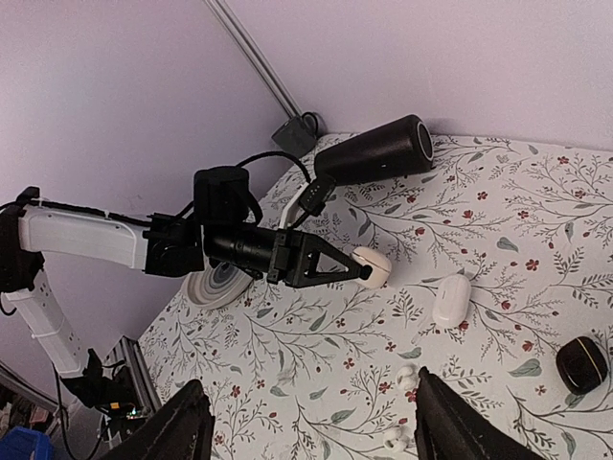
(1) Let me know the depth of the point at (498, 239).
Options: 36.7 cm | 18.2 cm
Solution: 36.7 cm
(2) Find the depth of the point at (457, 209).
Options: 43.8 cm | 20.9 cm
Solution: 43.8 cm
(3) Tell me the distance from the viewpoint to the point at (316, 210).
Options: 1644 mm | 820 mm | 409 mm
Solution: 409 mm
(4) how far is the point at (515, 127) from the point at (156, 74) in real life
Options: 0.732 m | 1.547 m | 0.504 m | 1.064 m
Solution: 0.732 m
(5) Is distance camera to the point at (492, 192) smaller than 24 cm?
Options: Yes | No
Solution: No
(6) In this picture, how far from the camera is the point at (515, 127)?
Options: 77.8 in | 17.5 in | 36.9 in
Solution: 17.5 in
